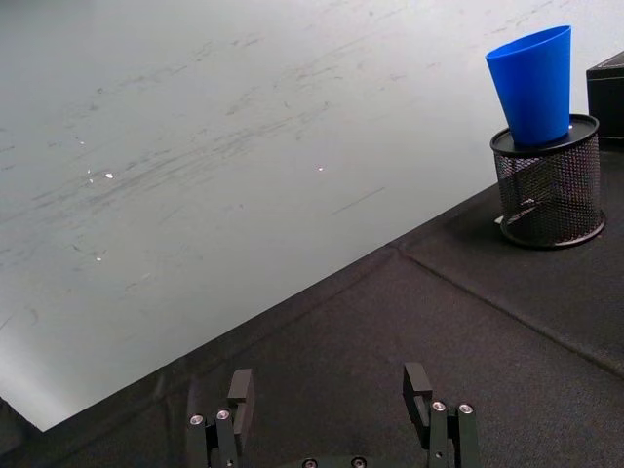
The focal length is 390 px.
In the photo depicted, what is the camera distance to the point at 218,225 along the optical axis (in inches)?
26.63

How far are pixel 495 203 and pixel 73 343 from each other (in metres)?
0.71

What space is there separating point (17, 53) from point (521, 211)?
661 millimetres

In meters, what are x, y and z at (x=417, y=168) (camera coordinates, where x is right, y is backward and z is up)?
(0.207, -0.764, 0.119)

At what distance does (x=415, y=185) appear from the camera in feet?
2.54

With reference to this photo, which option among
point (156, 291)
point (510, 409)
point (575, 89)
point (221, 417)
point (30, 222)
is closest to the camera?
point (221, 417)

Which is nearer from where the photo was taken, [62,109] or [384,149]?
[62,109]

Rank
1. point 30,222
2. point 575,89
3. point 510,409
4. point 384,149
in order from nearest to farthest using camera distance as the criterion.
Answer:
point 510,409 < point 30,222 < point 384,149 < point 575,89

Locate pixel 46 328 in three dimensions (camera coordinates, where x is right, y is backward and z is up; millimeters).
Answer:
(-450, -640, -169)

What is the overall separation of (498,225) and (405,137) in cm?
36.3

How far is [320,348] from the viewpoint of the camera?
353mm

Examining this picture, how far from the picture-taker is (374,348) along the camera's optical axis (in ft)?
1.07

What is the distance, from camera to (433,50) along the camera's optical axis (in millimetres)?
696

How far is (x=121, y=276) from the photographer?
652mm

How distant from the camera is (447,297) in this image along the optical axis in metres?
0.35

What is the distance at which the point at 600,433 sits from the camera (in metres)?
0.21

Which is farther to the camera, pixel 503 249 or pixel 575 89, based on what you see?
pixel 575 89

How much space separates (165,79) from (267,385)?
0.48m

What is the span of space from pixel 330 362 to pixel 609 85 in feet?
1.51

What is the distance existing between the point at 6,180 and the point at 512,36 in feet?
2.98

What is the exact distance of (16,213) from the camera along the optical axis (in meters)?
0.58

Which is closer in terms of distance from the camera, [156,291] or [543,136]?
[543,136]

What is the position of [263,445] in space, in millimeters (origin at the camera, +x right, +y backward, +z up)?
(-37, -283, -161)
